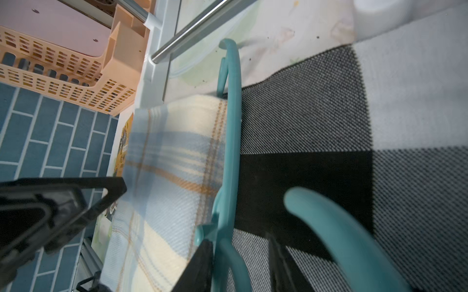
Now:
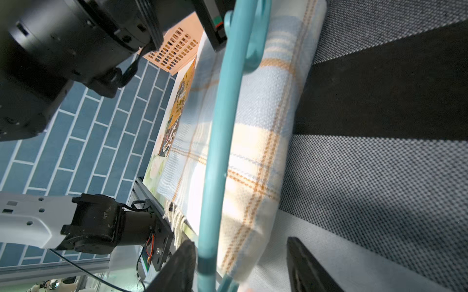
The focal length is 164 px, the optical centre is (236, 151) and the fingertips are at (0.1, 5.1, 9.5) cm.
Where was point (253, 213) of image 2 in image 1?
out of view
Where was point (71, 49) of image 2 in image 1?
out of view
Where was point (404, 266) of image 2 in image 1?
out of view
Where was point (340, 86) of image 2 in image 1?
[261, 185]
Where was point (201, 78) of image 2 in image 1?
[134, 151]
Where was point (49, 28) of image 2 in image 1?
out of view
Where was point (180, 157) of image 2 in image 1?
[123, 238]
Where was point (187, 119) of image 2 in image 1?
[125, 198]
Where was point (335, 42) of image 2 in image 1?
[254, 136]
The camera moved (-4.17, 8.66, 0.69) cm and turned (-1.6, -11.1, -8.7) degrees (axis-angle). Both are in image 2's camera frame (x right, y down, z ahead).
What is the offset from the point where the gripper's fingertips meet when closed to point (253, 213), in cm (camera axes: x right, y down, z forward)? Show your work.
In image 1: out of view, so can't triangulate
Depth: about 12.9 cm
Right of the camera: about 1.4 cm
Down from the camera: about 4.5 cm
Offset = (right, down, depth) - fingertips = (1.4, 4.5, 12.9) - (0.1, 5.1, 9.5) = (1.3, -0.6, 3.4) cm
Would the fingertips close on that exact spot? no
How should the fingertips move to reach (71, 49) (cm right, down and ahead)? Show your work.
In image 1: out of view, so can't triangulate
Depth: about 12.1 cm
Right of the camera: about -12.1 cm
Down from the camera: about -7.0 cm
Offset = (right, down, depth) - fingertips = (-12.1, -7.0, 12.1) - (0.1, 5.1, 9.5) = (-12.2, -12.1, 2.6) cm
Would the fingertips close on that exact spot? no
